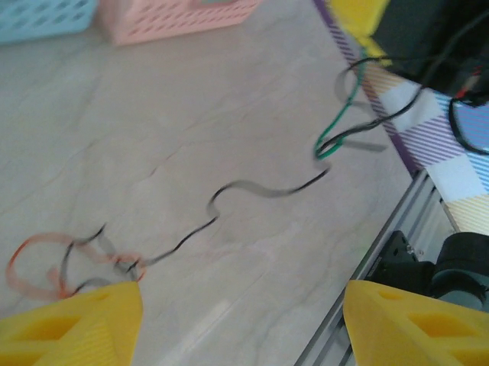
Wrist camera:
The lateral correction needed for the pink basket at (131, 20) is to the left.
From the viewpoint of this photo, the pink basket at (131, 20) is two hundred fifty-five millimetres away.
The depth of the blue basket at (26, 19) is two hundred thirteen millimetres.
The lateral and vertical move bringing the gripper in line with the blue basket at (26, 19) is one hundred fifty-four millimetres to the left and eighty-five millimetres up.
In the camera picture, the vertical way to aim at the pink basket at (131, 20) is up.
